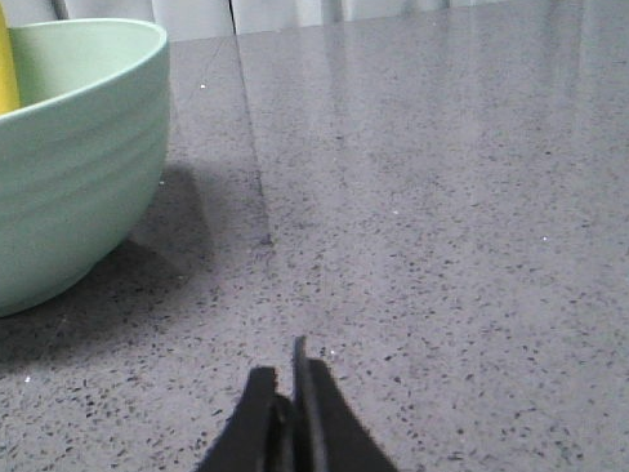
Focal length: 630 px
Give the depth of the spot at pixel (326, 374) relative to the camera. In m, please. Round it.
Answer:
It's 0.11 m away.
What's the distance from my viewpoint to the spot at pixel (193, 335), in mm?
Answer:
It's 249 mm away.
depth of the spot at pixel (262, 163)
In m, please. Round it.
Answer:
It's 0.40 m away.
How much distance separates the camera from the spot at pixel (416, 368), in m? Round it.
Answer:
Somewhere near 0.22 m.
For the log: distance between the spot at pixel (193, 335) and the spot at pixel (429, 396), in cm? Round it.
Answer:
Roughly 9 cm.
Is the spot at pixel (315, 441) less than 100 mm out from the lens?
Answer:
yes
